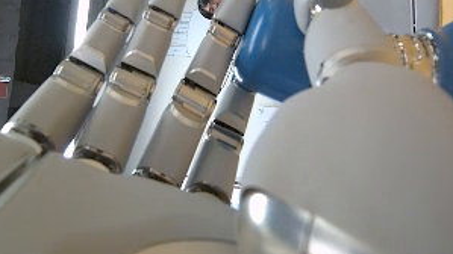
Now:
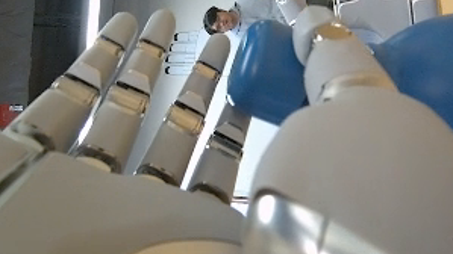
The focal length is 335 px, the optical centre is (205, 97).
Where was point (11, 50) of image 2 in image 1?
out of view
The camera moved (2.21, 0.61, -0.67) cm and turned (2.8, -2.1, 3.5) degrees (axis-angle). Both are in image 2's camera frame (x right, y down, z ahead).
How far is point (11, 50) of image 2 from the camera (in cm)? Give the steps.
In image 1: out of view, so can't triangulate
Depth ≈ 276.8 cm
